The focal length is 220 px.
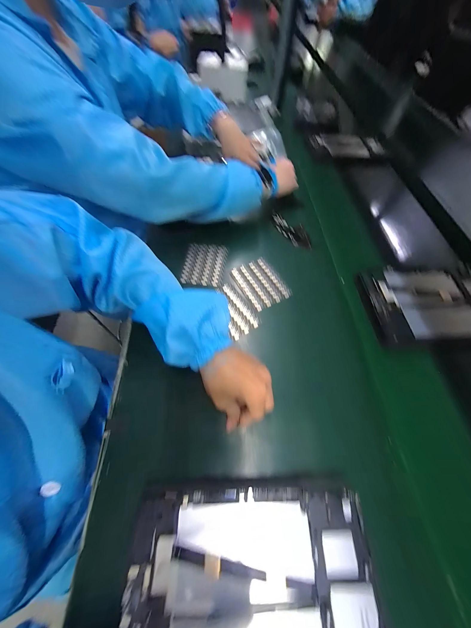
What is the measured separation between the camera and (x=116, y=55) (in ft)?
1.614

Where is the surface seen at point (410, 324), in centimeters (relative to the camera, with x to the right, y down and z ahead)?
(29.3, 1.7, 36.3)

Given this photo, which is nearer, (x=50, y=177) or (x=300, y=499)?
(x=300, y=499)

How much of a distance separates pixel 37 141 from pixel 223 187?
0.280 metres

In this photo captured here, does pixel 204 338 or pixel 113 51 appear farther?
pixel 113 51

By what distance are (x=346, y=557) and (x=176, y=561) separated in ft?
0.567

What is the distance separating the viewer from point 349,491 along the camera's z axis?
0.244 meters

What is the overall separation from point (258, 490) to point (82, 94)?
0.577 metres

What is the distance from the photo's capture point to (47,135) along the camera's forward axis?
30.4 cm

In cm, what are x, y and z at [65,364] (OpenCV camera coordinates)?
(-17.7, 5.3, 22.7)

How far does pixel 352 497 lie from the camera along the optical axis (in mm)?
243

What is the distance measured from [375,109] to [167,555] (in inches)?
80.37

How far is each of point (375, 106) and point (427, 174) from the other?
671 mm

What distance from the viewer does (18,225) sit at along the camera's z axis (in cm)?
19.7

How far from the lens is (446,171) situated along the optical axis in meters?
0.956

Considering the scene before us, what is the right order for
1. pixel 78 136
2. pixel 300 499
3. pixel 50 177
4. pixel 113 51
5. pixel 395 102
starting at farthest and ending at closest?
pixel 395 102 → pixel 113 51 → pixel 50 177 → pixel 78 136 → pixel 300 499

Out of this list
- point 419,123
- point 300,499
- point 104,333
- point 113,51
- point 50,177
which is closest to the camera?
point 300,499

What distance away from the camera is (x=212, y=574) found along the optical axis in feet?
0.701

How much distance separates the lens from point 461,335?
1.151ft

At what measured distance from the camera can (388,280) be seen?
16.03 inches

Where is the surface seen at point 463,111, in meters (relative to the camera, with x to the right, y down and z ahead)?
(0.915, -0.812, 0.873)

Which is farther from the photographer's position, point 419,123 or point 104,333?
point 419,123

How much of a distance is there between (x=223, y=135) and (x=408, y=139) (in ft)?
3.388
